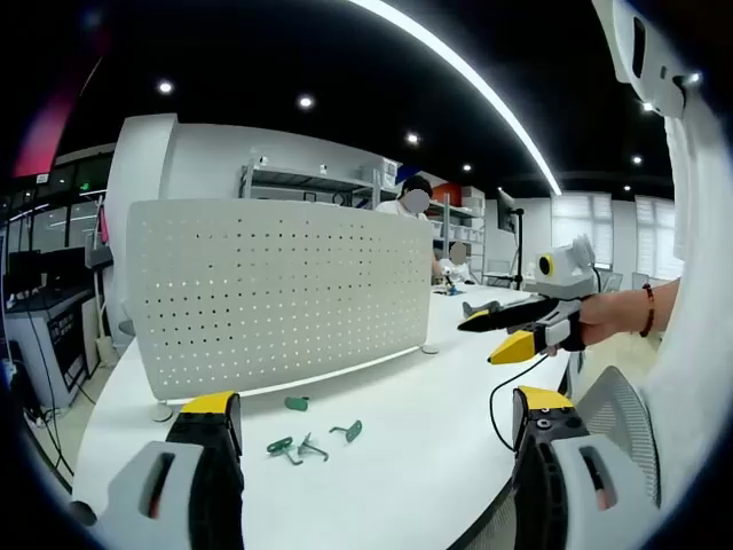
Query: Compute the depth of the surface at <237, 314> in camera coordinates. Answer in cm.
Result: approx. 38.0 cm
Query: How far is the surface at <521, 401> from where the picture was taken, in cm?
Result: approx. 8.4 cm
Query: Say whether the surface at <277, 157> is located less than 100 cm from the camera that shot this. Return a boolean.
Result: false
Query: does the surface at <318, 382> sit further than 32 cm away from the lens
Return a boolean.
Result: true
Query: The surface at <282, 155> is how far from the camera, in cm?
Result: approx. 260.5 cm
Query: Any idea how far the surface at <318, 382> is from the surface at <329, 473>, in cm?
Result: approx. 25.4 cm
